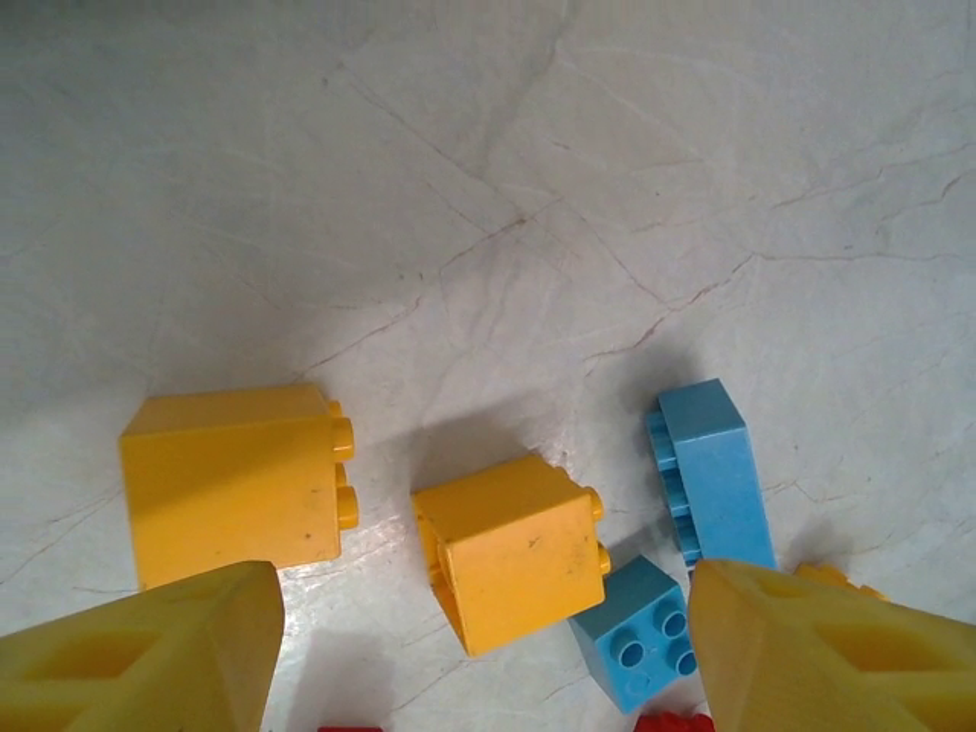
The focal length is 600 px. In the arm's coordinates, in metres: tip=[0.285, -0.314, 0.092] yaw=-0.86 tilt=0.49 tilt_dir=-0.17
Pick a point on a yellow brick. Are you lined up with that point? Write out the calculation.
Yellow brick: at (516, 557)
Going straight down, the gripper lands at: (377, 464)
Gap right in the picture ≈ 0.025 m
Gap up in the picture ≈ -0.017 m
Picture right, in the arm's axes = (cos(yaw), sin(yaw)) = (cos(-0.86), sin(-0.86)) = (0.652, -0.758)
Picture up, in the arm's axes = (-sin(yaw), cos(yaw)) = (0.758, 0.652)
Move = gap right × picture right + gap up × picture up = 0.025 × (0.652, -0.758) + (-0.017) × (0.758, 0.652) = (0.003, -0.030) m
New position = tip + move = (0.285, -0.314) + (0.003, -0.030) = (0.288, -0.344) m
Length of the move = √(0.003² + (-0.030)²) = 0.030 m
Lined up (within 0.02 m)? 0.030 ≥ 0.02, so no
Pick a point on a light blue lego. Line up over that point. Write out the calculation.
Light blue lego: at (699, 435)
Going straight down, the gripper lands at: (377, 464)
Gap right in the picture ≈ 0.078 m
Gap up in the picture ≈ 0.007 m
Picture right, in the arm's axes = (cos(yaw), sin(yaw)) = (cos(-0.86), sin(-0.86)) = (0.652, -0.758)
Picture up, in the arm's axes = (-sin(yaw), cos(yaw)) = (0.758, 0.652)
Move = gap right × picture right + gap up × picture up = 0.078 × (0.652, -0.758) + 0.007 × (0.758, 0.652) = (0.056, -0.055) m
New position = tip + move = (0.285, -0.314) + (0.056, -0.055) = (0.341, -0.369) m
Length of the move = √(0.056² + (-0.055)²) = 0.078 m
Lined up before moving (within 0.02 m)? 0.078 ≥ 0.02, so no
